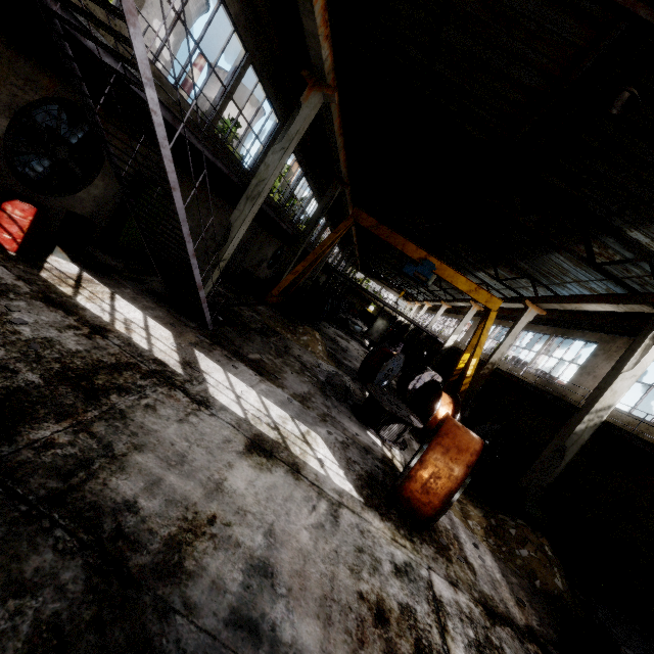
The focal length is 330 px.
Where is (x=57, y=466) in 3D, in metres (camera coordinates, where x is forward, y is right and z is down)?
(3.23, -2.66, 1.38)

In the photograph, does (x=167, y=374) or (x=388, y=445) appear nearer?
(x=167, y=374)

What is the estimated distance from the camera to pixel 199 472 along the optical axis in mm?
4254

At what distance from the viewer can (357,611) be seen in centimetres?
379

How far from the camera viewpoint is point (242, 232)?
35.4ft

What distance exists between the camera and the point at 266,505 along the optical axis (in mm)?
4438

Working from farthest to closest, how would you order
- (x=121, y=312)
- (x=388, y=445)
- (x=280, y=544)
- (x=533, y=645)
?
(x=388, y=445), (x=121, y=312), (x=533, y=645), (x=280, y=544)

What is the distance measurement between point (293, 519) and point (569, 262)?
16.3m

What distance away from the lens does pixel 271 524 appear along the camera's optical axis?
13.7 ft

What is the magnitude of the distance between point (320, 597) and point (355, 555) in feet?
3.43

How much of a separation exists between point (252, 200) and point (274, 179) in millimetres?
1016

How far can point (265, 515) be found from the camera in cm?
427

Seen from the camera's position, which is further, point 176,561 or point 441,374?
point 441,374

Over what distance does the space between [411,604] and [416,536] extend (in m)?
1.63

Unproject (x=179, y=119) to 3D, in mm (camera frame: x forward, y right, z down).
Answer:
(6574, -2969, -4181)

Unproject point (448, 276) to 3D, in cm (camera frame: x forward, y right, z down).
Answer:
(1750, 648, -271)

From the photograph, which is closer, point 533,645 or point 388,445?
point 533,645

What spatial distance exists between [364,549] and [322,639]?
1672 mm

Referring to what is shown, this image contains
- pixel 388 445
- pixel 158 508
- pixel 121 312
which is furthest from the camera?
pixel 388 445

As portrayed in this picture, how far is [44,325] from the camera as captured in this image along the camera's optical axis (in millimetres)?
5039

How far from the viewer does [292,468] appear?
5.57 meters

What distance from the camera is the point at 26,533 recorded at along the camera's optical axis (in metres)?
2.61

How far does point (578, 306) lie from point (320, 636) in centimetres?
1537
